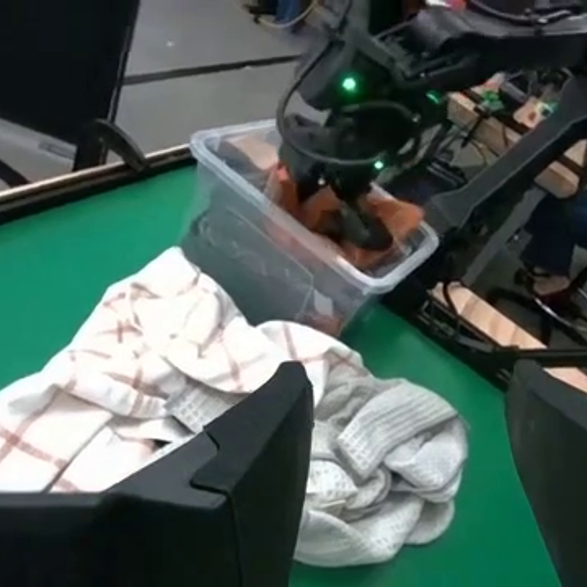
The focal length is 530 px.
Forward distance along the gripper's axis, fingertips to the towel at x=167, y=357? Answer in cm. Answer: 31.2
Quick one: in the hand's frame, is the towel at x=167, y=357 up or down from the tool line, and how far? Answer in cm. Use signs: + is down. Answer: 14.7
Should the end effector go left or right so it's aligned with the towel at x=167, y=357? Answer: left
